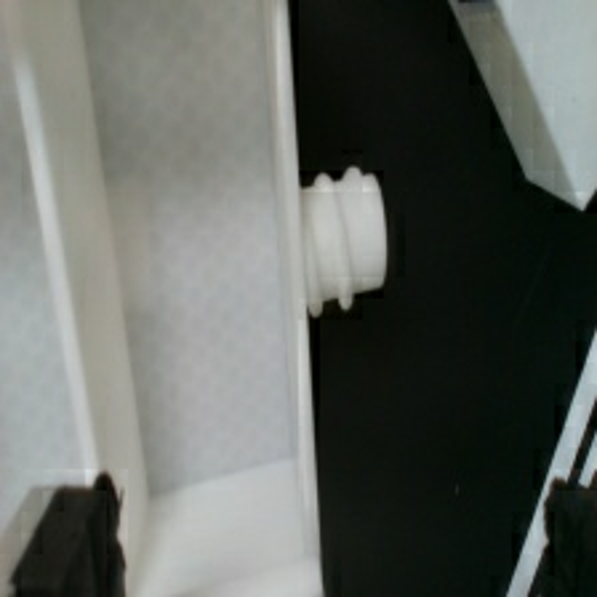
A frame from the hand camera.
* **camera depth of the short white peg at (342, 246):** 12.3 centimeters
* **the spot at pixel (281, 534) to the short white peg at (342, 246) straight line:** 6.4 centimeters
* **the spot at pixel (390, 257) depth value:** 16.7 centimeters
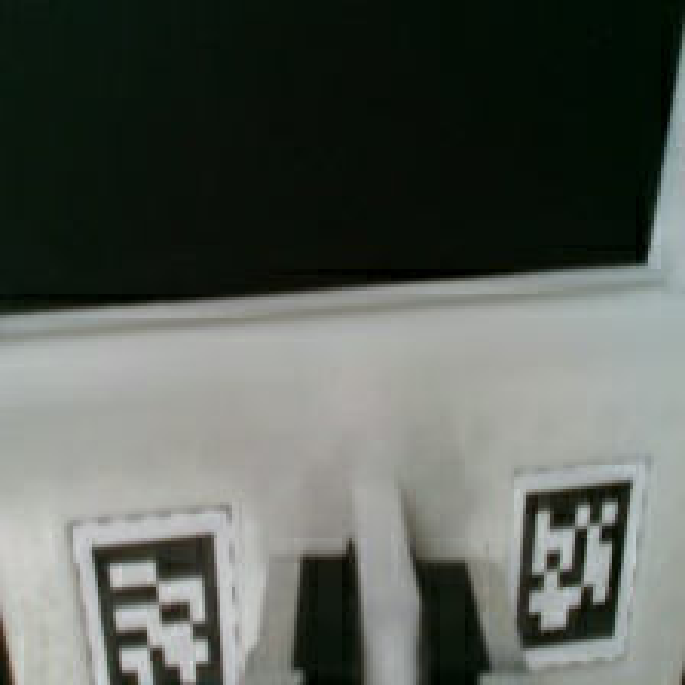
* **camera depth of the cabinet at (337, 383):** 10.3 centimeters
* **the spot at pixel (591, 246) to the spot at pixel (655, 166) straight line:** 1.4 centimeters
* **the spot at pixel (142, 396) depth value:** 9.9 centimeters
